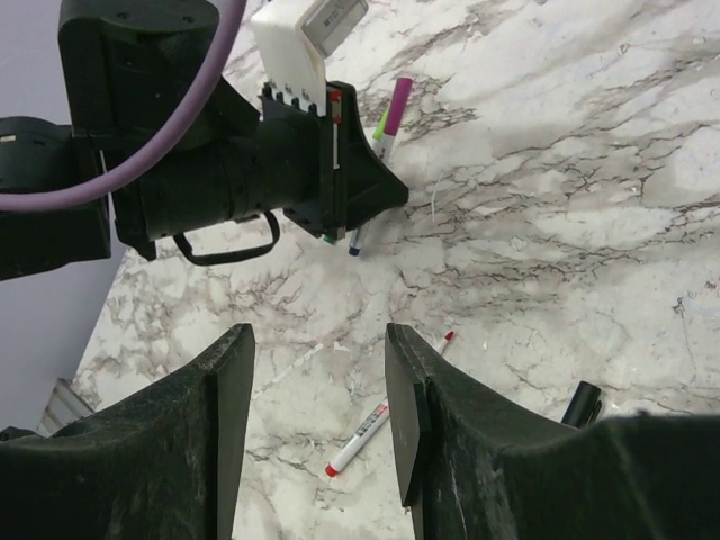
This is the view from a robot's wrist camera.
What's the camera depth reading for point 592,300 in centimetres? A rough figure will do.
Around 28 centimeters.
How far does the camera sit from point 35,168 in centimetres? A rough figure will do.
Around 23 centimeters.
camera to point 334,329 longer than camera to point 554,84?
Yes.
